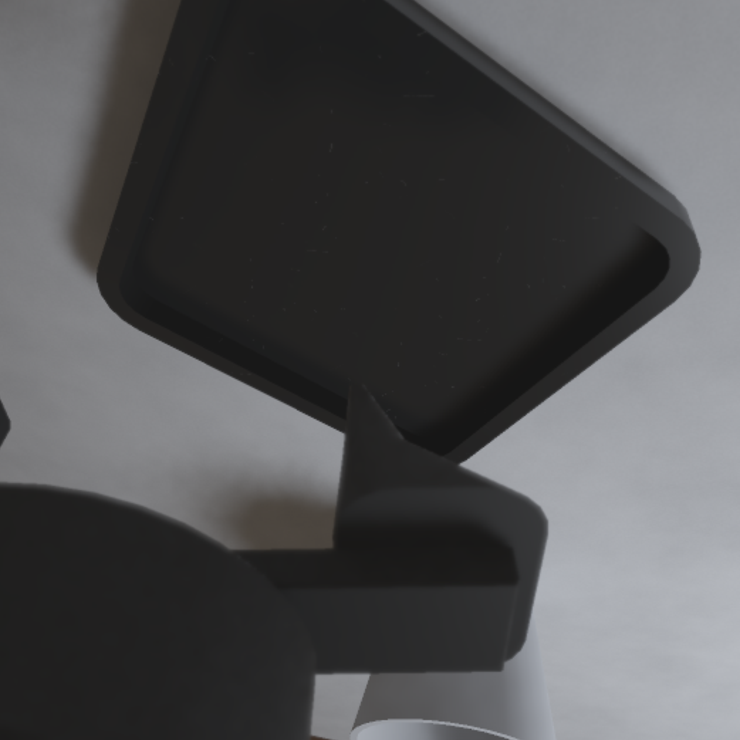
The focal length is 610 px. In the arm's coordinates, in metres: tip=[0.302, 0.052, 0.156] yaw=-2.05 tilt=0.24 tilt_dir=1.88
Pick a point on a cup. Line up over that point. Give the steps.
Cup: pixel (460, 703)
Where the gripper would land: (283, 211)
Gap right in the image ≈ 0.066 m
Gap up in the image ≈ -0.156 m
Image right, in the arm's axes = (cos(yaw), sin(yaw)) = (cos(-2.05), sin(-2.05)) = (-0.461, -0.887)
Image up, in the arm's axes = (-sin(yaw), cos(yaw)) = (0.887, -0.461)
Move = gap right × image right + gap up × image up = 0.066 × (-0.461, -0.887) + (-0.156) × (0.887, -0.461) = (-0.169, 0.013) m
New position = tip + move = (0.302, 0.052) + (-0.169, 0.013) = (0.133, 0.065) m
Distance to move = √((-0.169)² + 0.013²) = 0.169 m
Already lined up (within 0.02 m)? 0.169 ≥ 0.02, so no
